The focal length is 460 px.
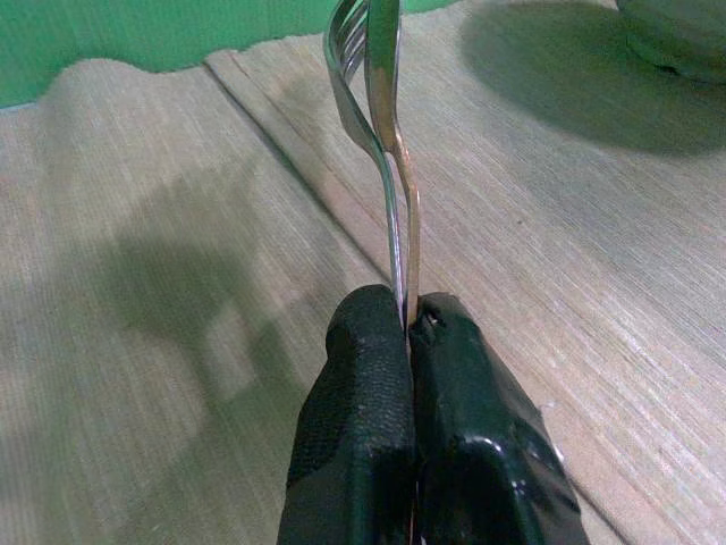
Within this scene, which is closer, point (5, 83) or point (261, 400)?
point (261, 400)

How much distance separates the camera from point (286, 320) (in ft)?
0.444

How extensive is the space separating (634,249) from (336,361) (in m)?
0.141

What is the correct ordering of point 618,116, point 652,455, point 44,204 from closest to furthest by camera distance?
1. point 652,455
2. point 44,204
3. point 618,116

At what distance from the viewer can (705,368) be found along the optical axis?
139 mm

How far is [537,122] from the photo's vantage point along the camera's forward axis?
211 millimetres

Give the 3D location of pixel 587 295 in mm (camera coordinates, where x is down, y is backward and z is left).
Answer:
(8, -153, -73)

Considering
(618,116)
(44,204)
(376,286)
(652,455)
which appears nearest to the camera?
(376,286)

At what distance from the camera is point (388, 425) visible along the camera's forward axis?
0.200ft

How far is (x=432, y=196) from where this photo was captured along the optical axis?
176mm

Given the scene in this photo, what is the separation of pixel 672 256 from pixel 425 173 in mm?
95

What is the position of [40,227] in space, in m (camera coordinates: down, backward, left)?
(-0.015, -0.153, 0.109)

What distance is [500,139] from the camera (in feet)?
0.659

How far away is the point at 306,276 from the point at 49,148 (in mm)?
118

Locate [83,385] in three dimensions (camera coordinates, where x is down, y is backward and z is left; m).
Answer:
(0.031, -0.124, 0.076)

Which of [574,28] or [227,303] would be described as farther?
[574,28]

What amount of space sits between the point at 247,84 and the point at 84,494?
0.169 m

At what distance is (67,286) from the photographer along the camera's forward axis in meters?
0.140

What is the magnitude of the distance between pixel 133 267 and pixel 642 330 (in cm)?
16.3

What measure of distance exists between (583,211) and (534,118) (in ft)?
0.197

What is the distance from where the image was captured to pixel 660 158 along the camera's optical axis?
0.200m

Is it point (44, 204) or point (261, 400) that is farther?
point (44, 204)

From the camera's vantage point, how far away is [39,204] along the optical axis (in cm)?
15.9
